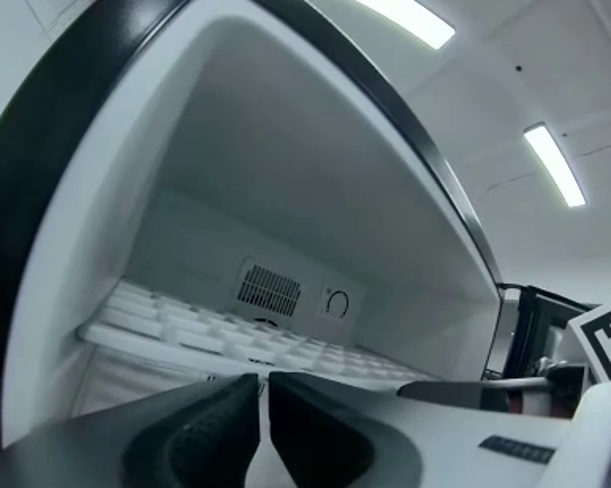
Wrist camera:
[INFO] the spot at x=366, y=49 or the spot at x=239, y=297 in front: The spot at x=239, y=297
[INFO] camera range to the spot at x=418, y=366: 29.6 cm
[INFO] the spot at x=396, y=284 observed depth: 33.3 cm
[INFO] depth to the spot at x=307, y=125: 10.2 cm
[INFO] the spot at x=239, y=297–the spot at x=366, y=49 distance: 291.5 cm
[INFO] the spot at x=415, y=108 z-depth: 268.2 cm
